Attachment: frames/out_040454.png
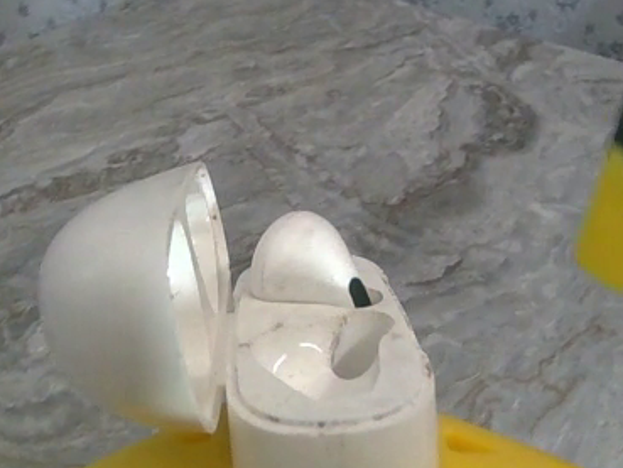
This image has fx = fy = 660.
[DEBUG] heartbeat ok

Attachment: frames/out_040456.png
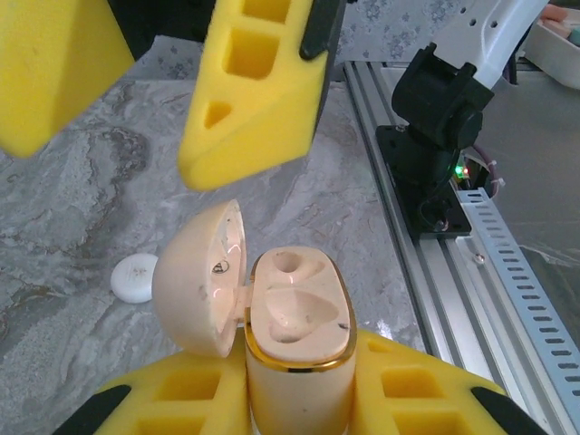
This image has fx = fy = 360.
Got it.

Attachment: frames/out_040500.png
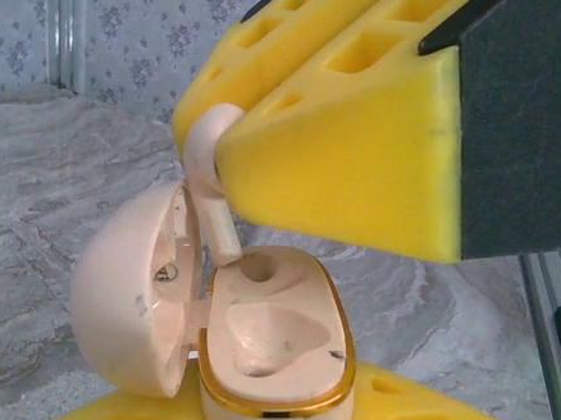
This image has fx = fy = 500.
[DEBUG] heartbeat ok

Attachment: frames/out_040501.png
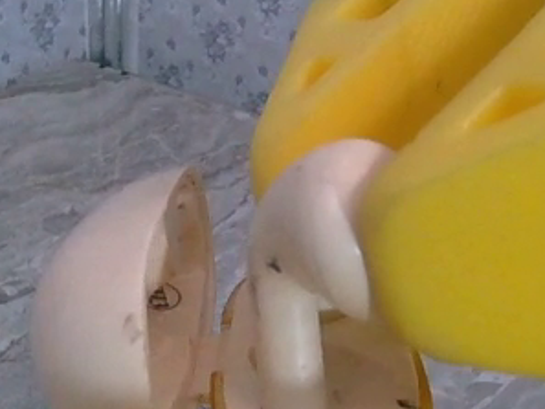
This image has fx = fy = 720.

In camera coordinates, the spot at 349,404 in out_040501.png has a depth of 70 mm.
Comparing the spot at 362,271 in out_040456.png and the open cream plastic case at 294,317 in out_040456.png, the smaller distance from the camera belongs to the open cream plastic case at 294,317 in out_040456.png.
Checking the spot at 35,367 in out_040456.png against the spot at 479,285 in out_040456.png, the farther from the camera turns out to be the spot at 479,285 in out_040456.png.
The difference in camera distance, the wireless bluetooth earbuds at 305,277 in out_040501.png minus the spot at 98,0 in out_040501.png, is -740 mm.
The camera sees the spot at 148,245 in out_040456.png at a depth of 368 mm.
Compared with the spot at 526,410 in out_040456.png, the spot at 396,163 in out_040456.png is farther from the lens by 161 mm.
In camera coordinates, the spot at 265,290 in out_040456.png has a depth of 75 mm.
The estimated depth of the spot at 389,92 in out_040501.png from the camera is 73 mm.
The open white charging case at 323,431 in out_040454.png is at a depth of 56 mm.
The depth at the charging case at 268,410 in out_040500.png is 61 mm.
